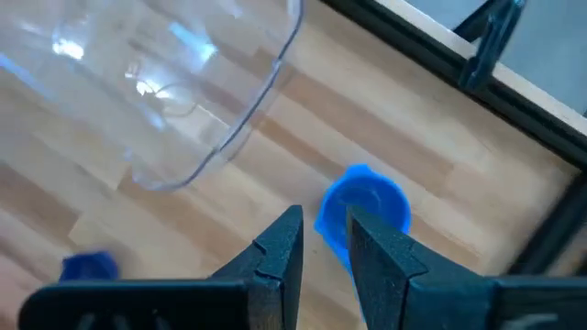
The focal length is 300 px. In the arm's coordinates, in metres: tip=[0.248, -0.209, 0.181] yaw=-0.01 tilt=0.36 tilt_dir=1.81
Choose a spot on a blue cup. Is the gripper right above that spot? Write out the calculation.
Blue cup: at (363, 189)
Going straight down, the gripper lands at: (327, 183)
Offset right in the picture ≈ 0.032 m
Offset up in the picture ≈ -0.003 m
Picture right, in the arm's axes = (cos(yaw), sin(yaw)) = (cos(-0.01), sin(-0.01)) = (1.000, -0.010)
Picture up, in the arm's axes = (-sin(yaw), cos(yaw)) = (0.010, 1.000)
Move = offset right * picture right + offset up * picture up = 0.032 * (1.000, -0.010) + (-0.003) * (0.010, 1.000) = (0.032, -0.003) m
Goal = tip + move = (0.248, -0.209) + (0.032, -0.003) = (0.280, -0.212) m
Distance to move = sqrt(0.032^2 + (-0.003)^2) = 0.032 m
Lined up (within 0.02 m)? 0.032 >= 0.02, so no
